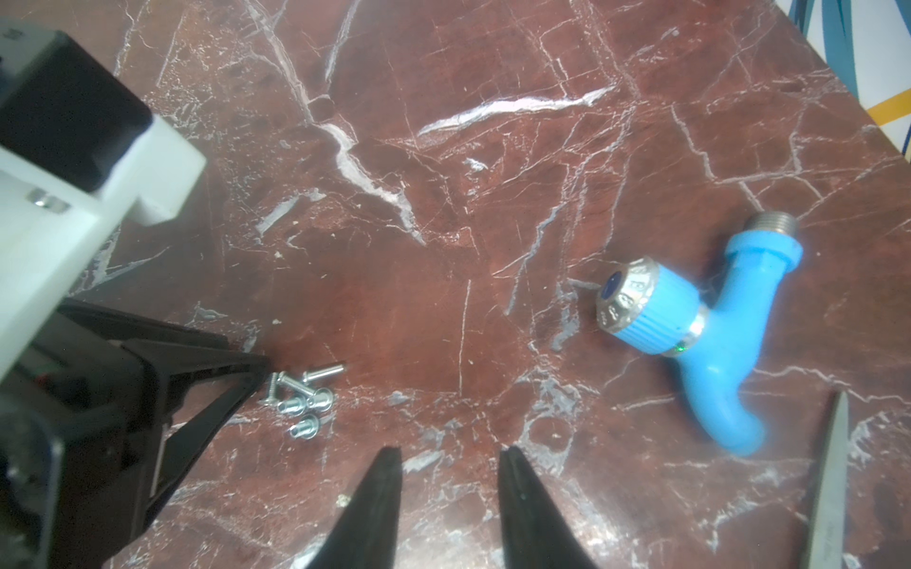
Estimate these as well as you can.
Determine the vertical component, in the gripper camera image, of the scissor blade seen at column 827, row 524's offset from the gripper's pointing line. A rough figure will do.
0.07 metres down
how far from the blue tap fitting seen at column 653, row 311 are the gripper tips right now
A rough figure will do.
approx. 0.11 metres
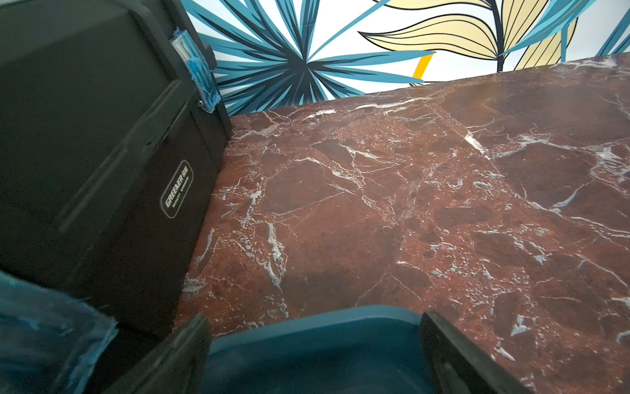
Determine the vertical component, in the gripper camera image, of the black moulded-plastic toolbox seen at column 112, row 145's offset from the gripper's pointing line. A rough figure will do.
0.05 metres up
